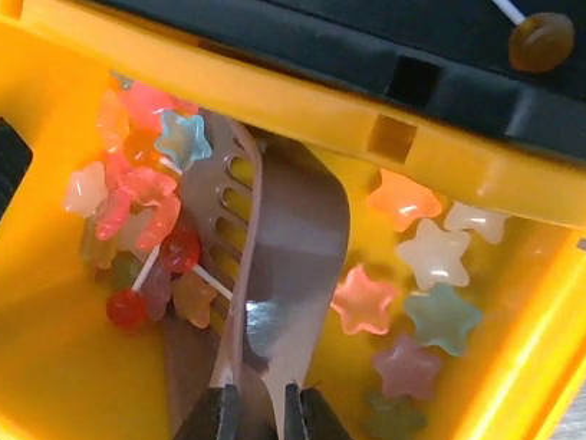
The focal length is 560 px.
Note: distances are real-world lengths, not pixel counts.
* **the point at (272, 223) / the point at (164, 200) distance:** 8.9 cm.
* **range to the point at (72, 174):** 18.6 cm.
* **far object the point at (16, 371) vs the point at (175, 302):** The point at (175, 302).
* **the point at (272, 223) distance from lens:** 10.6 cm.
* **the point at (407, 365) range from camera:** 16.9 cm.
* **the point at (158, 344) depth:** 19.0 cm.
* **the point at (164, 200) observed depth:** 18.6 cm.
